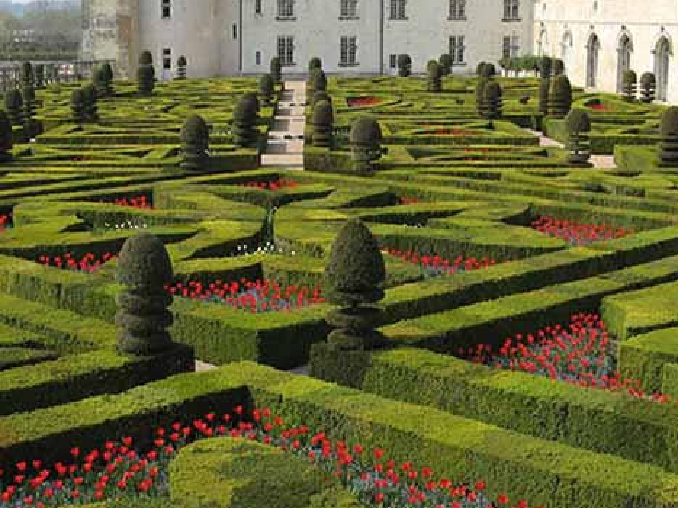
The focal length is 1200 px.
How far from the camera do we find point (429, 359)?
31.5ft

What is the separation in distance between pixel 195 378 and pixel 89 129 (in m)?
18.9

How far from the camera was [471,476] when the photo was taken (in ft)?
25.1

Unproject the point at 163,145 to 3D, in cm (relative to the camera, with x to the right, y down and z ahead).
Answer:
(-357, -220, 2426)

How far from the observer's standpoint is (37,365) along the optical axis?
30.0 feet

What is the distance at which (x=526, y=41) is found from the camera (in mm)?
59636

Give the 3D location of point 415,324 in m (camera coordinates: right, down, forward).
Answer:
(0.68, 0.62, 10.66)

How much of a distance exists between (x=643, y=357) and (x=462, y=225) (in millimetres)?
5294

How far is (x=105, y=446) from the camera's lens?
8.08 metres

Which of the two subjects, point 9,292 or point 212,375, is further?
point 9,292

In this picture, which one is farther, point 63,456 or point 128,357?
point 128,357

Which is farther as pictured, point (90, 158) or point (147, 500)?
point (90, 158)

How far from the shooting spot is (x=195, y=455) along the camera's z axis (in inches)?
303

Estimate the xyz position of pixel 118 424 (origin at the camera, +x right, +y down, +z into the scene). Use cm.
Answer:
(-150, 116, 817)

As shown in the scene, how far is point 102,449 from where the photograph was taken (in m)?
8.10

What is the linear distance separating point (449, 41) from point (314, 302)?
48071 mm

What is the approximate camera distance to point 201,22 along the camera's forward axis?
54.4 m

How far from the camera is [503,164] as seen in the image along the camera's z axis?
2118 centimetres

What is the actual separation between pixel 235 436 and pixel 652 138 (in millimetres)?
20138

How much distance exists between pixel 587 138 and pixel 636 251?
9071 mm

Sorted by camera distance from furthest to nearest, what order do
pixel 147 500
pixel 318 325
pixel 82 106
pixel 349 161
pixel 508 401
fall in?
pixel 82 106
pixel 349 161
pixel 318 325
pixel 508 401
pixel 147 500

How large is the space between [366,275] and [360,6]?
4934 cm

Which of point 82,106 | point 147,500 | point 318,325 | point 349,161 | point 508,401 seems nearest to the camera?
point 147,500
